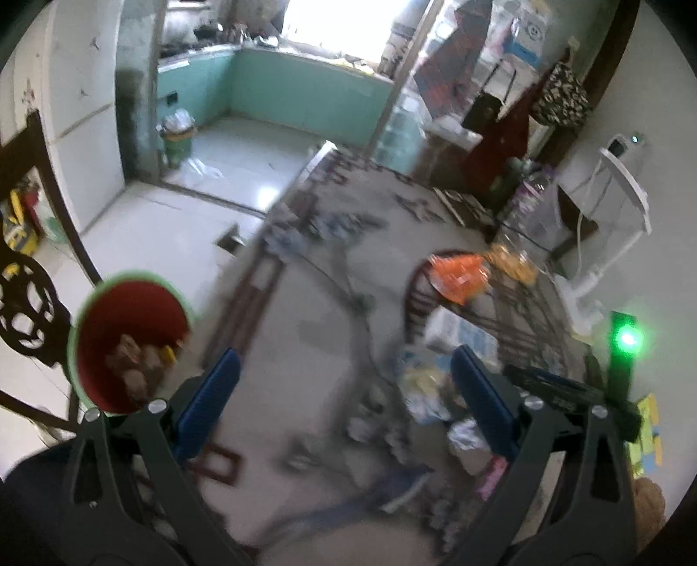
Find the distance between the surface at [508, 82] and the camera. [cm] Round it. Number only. 71
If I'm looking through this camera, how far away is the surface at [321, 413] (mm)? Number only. 256
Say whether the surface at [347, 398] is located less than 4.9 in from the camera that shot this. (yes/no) no
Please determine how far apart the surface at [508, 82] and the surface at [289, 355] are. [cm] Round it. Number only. 118
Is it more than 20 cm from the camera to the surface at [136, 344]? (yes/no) yes
